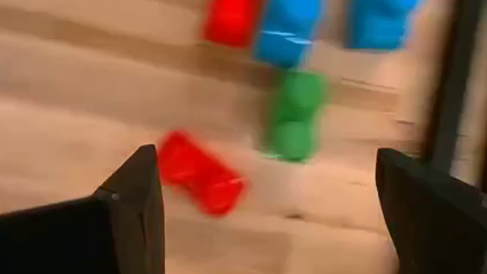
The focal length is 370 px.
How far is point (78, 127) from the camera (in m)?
0.250
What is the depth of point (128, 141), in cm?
25.6
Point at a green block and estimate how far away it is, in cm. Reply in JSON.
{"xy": [295, 116], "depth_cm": 24.3}
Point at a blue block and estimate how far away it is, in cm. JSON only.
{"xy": [289, 16], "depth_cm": 22.2}
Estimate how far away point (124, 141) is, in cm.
25.6
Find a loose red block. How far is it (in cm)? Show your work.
Position in the image: (198, 173)
Edge pixels: (160, 146), (236, 203)
Span in pixels = sqrt((236 - 160)^2 + (203 - 146)^2) = 95 px
True span ≈ 6.4 cm
Distance from the camera = focal length * true span / span in pixels = 370 * 6.4 / 95 = 24.9 cm
